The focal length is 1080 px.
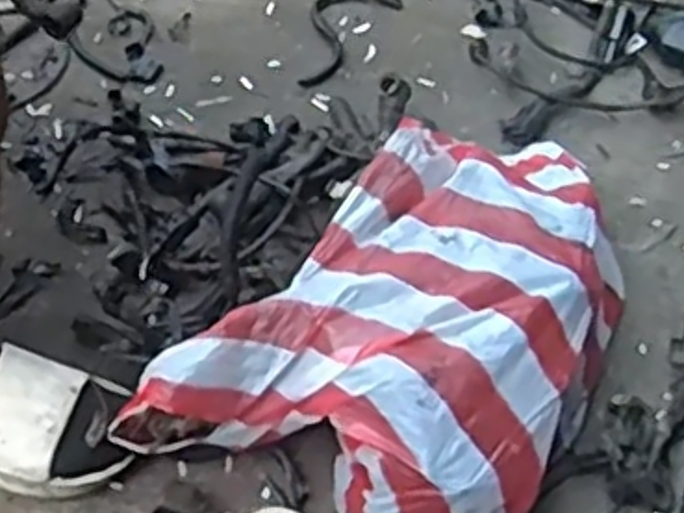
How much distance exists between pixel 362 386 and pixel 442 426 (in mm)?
71

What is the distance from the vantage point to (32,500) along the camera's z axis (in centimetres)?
98.3

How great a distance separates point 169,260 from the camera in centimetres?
109.1

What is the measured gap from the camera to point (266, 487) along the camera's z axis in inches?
39.32

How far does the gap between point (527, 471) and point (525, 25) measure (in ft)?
2.135

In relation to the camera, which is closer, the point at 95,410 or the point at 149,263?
the point at 95,410

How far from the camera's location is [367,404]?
87.9 cm

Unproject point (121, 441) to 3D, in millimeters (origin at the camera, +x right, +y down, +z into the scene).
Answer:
(-192, 161, 944)

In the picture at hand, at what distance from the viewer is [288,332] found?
913 mm

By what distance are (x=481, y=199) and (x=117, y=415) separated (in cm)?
38.1

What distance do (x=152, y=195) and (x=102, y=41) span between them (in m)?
0.256

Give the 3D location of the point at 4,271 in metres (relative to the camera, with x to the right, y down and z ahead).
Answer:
(-0.349, 0.016, 1.099)

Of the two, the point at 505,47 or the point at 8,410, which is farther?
the point at 505,47

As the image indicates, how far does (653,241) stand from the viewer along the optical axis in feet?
3.875

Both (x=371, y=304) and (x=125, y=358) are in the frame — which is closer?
(x=371, y=304)

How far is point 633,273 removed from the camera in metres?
1.171

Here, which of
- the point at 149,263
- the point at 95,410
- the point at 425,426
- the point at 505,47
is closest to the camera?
the point at 425,426

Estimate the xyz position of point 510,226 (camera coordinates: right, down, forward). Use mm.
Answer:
(150, -28, 993)

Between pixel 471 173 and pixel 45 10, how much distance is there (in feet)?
1.458

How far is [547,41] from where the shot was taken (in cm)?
134.4

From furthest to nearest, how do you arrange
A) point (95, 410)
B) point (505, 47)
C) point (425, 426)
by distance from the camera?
point (505, 47) > point (95, 410) > point (425, 426)

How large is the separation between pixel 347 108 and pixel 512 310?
1.386 ft

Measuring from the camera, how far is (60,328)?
1082 millimetres
